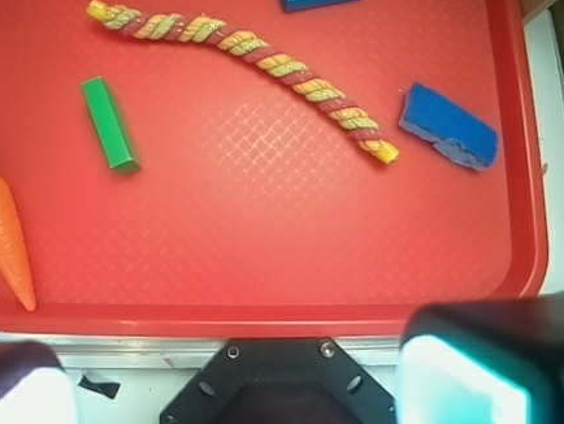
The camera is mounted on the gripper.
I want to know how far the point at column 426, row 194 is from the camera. 0.30 meters
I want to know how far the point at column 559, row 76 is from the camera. 0.32 meters
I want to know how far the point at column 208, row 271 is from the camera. 0.29 meters
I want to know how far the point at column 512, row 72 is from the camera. 0.30 meters
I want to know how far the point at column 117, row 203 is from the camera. 0.29 meters
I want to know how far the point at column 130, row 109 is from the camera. 0.29 meters
